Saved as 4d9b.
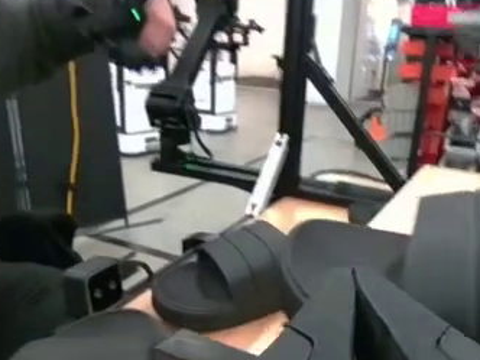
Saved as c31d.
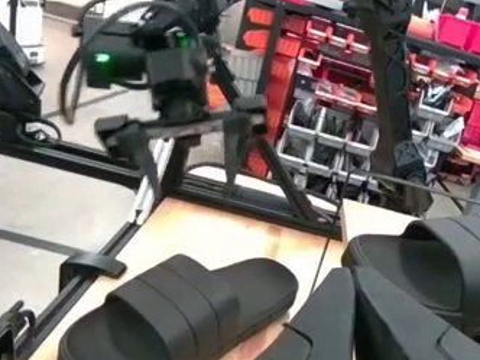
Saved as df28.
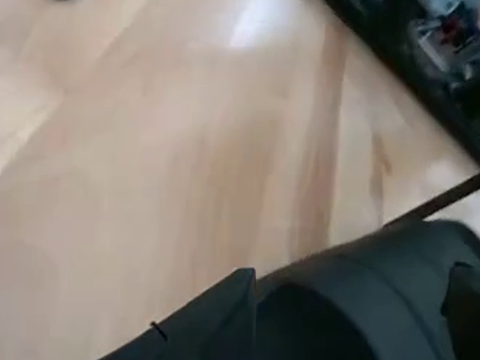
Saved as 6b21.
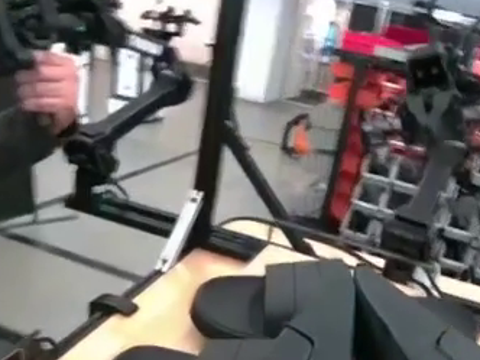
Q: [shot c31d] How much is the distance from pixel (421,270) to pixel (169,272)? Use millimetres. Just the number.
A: 225
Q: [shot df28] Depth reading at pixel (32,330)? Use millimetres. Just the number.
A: 134
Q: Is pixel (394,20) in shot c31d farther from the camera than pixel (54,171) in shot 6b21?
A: no
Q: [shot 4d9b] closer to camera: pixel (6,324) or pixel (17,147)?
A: pixel (6,324)
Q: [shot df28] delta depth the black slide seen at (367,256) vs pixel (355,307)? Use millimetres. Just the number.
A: 25
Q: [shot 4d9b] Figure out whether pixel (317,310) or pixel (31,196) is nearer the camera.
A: pixel (317,310)
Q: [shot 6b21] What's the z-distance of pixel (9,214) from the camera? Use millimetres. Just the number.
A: 2633
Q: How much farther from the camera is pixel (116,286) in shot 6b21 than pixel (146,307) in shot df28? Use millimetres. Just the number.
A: 2124
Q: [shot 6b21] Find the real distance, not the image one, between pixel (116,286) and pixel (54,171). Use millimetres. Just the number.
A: 1531
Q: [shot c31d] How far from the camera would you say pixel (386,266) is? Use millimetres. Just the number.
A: 272
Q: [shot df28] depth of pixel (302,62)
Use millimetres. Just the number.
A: 326
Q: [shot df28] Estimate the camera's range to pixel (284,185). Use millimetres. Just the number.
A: 242
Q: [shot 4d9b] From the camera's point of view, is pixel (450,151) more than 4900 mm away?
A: no
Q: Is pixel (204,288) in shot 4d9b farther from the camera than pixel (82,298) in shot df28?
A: yes
